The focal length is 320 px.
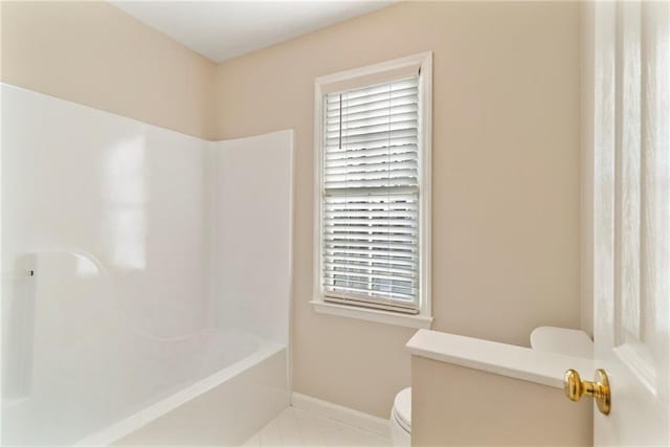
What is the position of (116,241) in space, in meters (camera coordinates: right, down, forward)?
(-1.36, 0.11, 2.00)

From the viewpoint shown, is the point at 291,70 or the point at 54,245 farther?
the point at 291,70

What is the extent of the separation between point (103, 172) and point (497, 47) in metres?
2.33

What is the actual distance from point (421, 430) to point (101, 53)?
8.36 ft

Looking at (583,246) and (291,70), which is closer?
(583,246)

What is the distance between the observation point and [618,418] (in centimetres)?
52

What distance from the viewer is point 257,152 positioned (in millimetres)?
2426

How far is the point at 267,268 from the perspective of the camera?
2.37 metres

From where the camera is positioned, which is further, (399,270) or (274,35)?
(274,35)

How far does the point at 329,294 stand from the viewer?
6.97 feet

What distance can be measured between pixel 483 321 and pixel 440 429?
0.99 m

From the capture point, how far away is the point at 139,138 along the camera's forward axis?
2.12 meters

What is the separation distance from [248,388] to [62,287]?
3.81 ft

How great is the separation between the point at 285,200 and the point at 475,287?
134 centimetres

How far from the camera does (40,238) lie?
1657 mm

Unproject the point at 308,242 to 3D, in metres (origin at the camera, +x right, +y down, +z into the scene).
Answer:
(-0.18, 0.13, 2.21)

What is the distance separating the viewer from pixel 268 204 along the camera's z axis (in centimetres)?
236

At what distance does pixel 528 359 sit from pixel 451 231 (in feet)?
3.42

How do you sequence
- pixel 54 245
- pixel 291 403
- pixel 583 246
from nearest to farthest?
pixel 583 246, pixel 54 245, pixel 291 403

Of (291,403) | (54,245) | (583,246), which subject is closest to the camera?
(583,246)

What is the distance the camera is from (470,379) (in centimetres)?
80

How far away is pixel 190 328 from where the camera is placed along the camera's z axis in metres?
2.45

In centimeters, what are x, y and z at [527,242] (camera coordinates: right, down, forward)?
(95, 9, 159)
